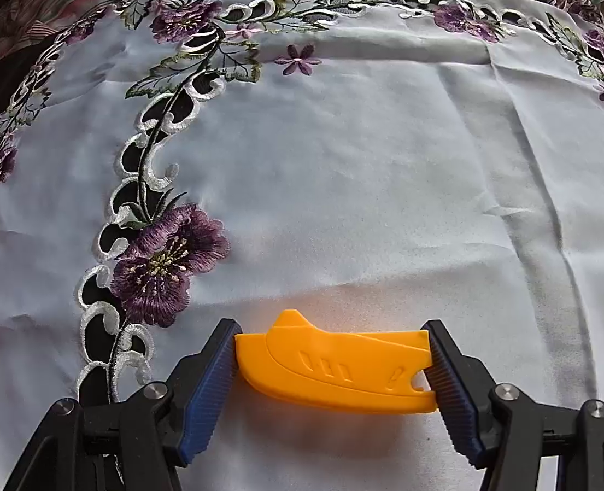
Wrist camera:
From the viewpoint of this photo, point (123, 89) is 19.2 centimetres away.
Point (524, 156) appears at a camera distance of 15.8 centimetres.
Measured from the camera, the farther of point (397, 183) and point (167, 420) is point (397, 183).
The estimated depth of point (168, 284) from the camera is 14.1 centimetres.
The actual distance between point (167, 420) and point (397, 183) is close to 13.8 centimetres.
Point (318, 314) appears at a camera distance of 13.4 centimetres.
